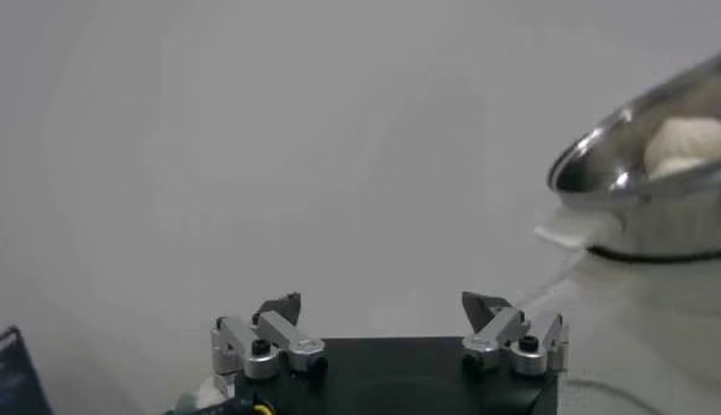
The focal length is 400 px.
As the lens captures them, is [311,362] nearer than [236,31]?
Yes

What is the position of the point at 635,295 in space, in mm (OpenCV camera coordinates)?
(244, 78, 354)

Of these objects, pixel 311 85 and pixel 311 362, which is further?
pixel 311 85

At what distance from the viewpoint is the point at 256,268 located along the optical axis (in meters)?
0.683

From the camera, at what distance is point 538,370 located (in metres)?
0.148

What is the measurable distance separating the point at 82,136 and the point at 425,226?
1.934 feet

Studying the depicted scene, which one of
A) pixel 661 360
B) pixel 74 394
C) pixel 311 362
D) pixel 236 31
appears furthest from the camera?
pixel 74 394

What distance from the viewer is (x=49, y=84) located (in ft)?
2.157

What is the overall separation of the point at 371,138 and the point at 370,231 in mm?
153

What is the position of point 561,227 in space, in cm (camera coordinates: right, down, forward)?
(19.0, 1.9, 37.8)

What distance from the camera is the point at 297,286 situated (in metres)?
0.685

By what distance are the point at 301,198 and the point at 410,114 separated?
0.735 ft

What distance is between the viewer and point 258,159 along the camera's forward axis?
0.663 meters

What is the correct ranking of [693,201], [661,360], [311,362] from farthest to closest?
[661,360] > [693,201] > [311,362]

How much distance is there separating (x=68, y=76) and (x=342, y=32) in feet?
1.495

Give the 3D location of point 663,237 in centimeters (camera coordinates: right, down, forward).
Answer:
(23.5, 2.3, 30.8)

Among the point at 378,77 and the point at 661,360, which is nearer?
the point at 661,360

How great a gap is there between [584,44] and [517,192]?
0.252 m

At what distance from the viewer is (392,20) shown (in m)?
0.634

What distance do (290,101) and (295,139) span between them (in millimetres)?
61

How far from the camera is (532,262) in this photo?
674 mm

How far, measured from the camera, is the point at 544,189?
2.168ft

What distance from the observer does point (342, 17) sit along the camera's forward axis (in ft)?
2.084
